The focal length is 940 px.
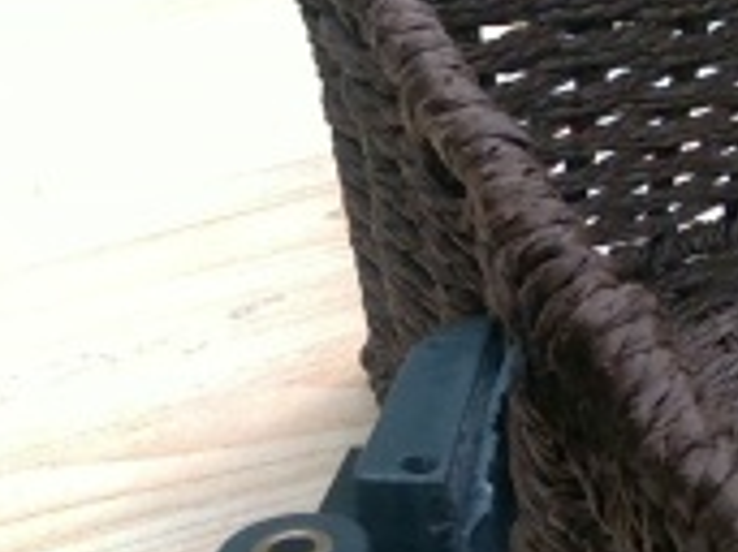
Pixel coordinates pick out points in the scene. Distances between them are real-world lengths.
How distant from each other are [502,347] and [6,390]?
7.02 inches

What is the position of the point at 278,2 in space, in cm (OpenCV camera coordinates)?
(-3.0, -9.8, 35.6)

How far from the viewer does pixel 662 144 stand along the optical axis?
20.9cm

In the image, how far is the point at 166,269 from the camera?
26.6 centimetres

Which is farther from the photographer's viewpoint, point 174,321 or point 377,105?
point 174,321

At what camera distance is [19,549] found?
0.212m

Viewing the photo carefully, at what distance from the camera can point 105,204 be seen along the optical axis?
286mm

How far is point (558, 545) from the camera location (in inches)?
4.02

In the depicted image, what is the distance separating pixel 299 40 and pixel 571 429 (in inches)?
10.64

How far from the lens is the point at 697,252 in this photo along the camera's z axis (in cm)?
22.6

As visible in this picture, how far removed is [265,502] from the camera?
0.212 metres

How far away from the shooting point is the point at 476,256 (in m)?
0.105

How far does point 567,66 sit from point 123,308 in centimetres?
13.2

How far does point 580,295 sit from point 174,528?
15.0 cm

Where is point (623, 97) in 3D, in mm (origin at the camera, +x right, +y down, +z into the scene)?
(56, -39, 200)

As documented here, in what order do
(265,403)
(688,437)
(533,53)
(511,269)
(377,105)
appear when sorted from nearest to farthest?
1. (688,437)
2. (511,269)
3. (377,105)
4. (533,53)
5. (265,403)

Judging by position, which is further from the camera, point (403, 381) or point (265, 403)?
point (265, 403)

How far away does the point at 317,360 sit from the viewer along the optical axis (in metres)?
0.238

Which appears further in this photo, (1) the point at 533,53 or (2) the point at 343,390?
(2) the point at 343,390

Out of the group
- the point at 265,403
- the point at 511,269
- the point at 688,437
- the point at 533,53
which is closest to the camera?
the point at 688,437

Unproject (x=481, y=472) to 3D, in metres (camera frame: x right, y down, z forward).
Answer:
(0.010, 0.017, 0.078)

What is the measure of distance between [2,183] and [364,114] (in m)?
0.177

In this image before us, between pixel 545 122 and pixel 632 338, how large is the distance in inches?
4.94
